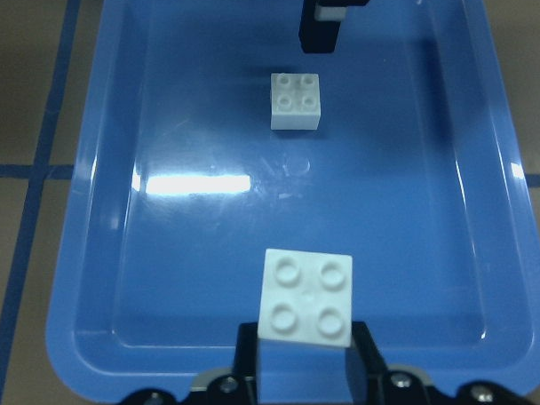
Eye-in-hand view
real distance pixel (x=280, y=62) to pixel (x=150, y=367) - 218 mm.
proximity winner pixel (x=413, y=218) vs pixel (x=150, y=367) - Pixel (x=150, y=367).
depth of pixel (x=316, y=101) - 265 mm.
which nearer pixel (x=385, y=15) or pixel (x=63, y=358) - Pixel (x=63, y=358).
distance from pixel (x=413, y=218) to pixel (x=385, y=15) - 166 mm.
